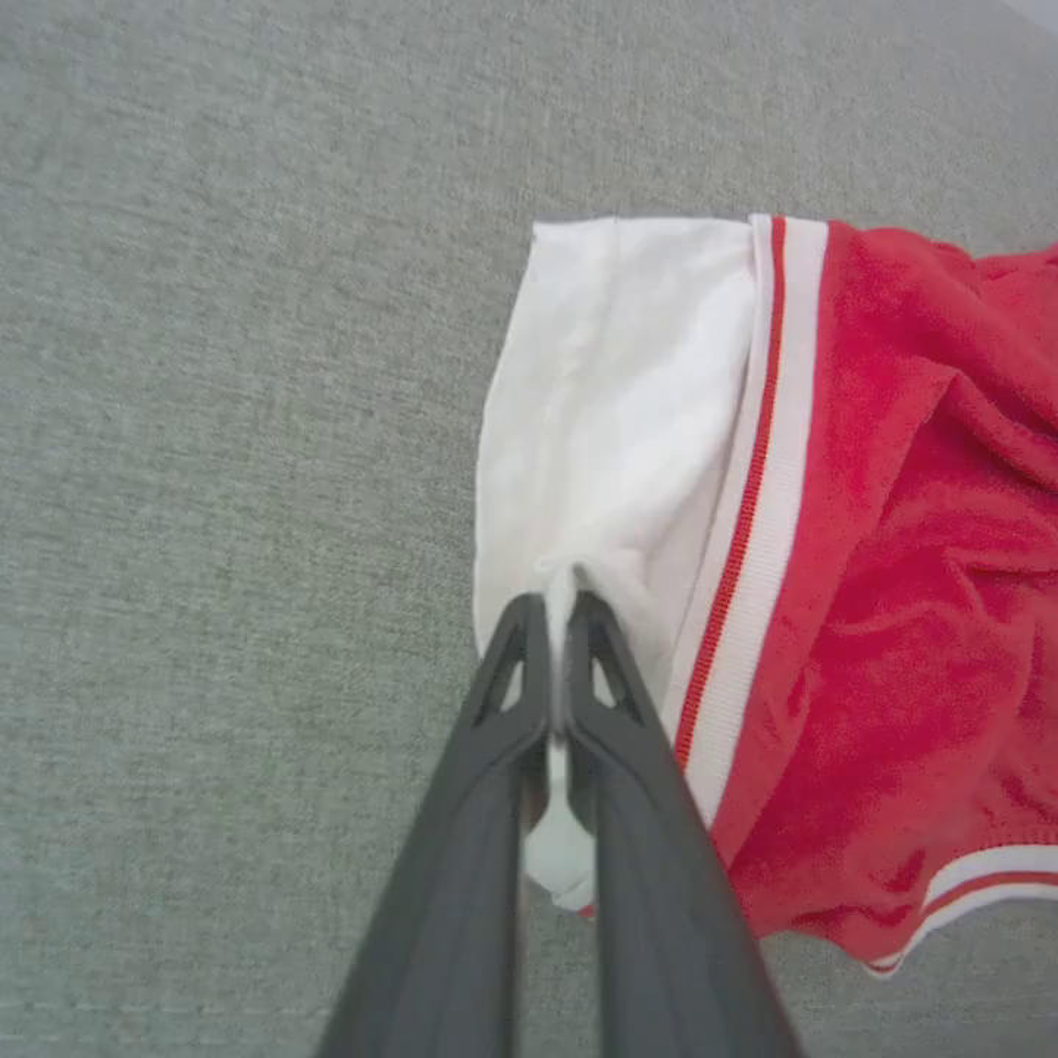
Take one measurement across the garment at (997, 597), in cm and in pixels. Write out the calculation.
Real span ~ 18.2 cm
Opposite edges: (986, 256), (1008, 898)
Span in the image = sqrt((1008 - 986)**2 + (898 - 256)**2) = 642 px
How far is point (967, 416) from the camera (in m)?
0.171
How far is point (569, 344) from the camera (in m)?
0.150
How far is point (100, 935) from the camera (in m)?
0.110
